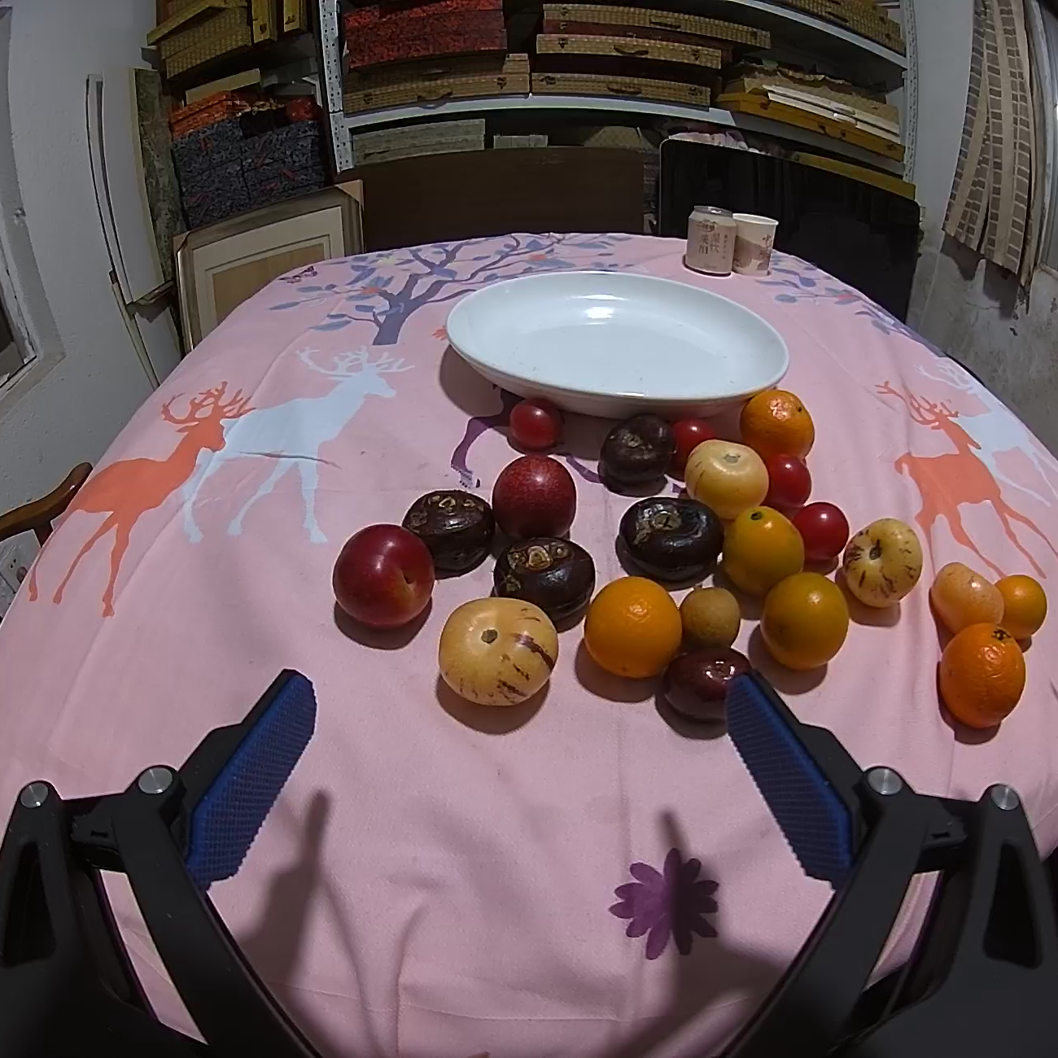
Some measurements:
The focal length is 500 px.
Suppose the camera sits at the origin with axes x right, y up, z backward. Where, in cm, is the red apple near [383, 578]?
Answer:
(-5.0, -1.6, -18.2)
